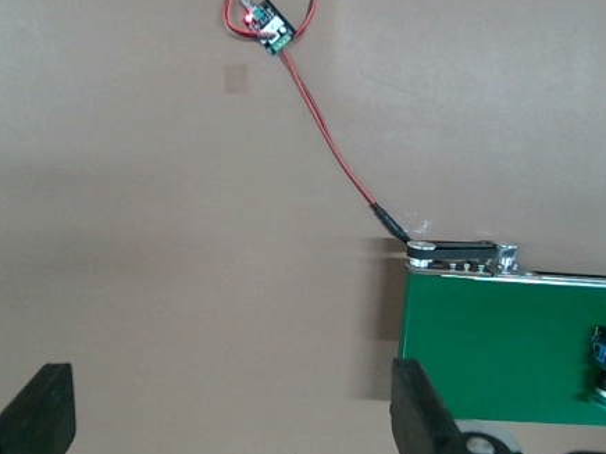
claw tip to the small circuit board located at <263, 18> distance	444 millimeters
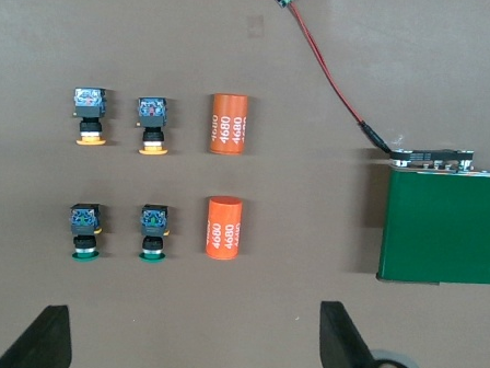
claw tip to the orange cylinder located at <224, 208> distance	415 millimeters
